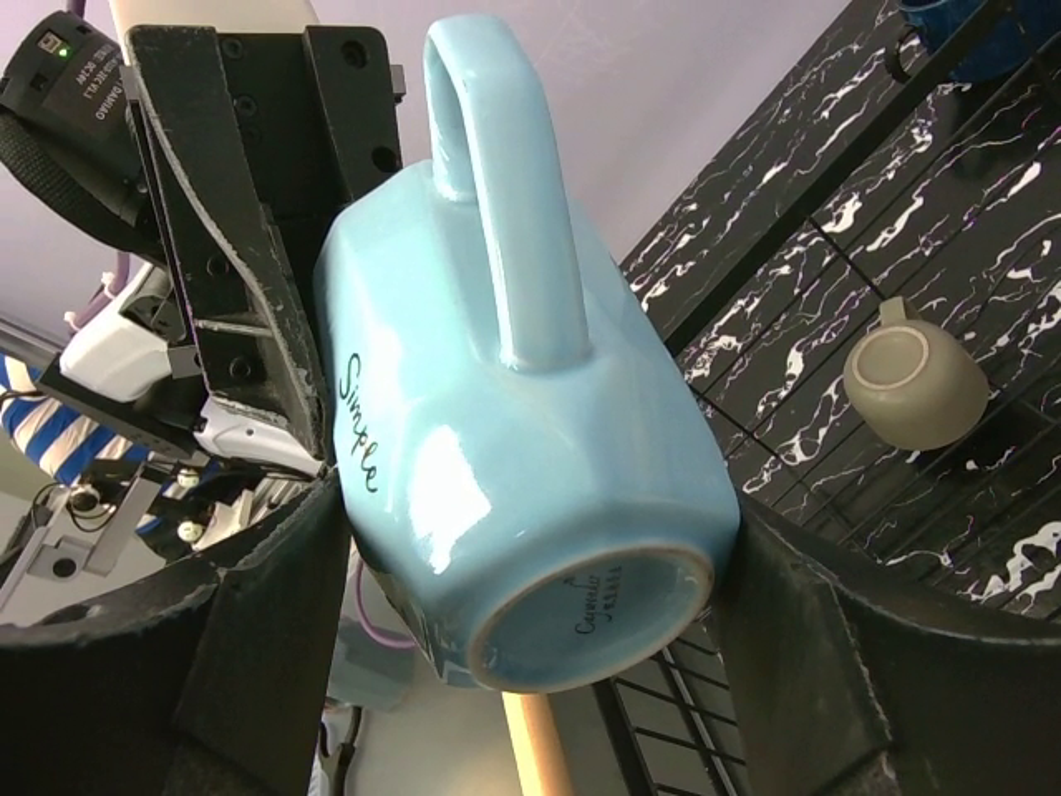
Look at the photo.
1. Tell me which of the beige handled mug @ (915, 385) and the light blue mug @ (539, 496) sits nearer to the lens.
The light blue mug
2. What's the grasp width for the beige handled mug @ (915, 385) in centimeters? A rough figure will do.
7cm
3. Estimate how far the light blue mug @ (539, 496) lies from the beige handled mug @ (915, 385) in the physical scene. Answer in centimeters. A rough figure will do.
31cm
